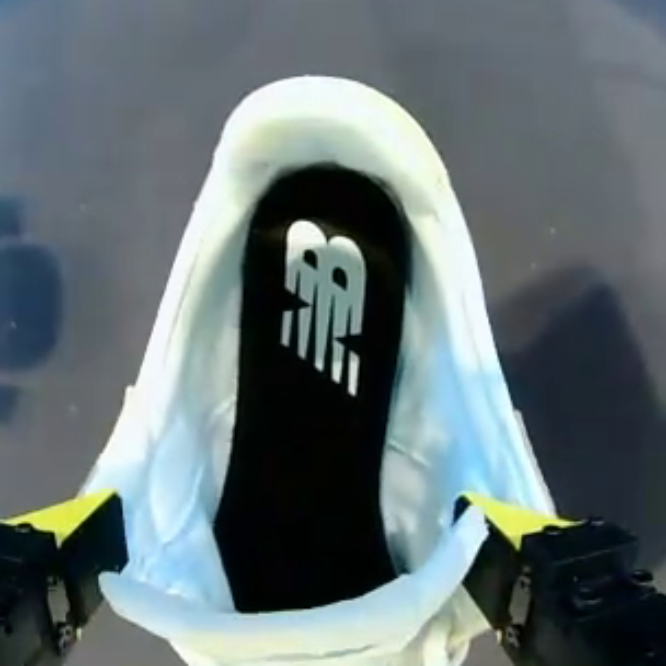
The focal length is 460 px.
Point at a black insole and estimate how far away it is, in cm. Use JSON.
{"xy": [299, 469], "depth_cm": 15.9}
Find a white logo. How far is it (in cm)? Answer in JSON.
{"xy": [320, 303], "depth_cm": 16.1}
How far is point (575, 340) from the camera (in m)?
0.19
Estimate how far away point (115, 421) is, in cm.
21.5
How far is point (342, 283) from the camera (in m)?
0.16
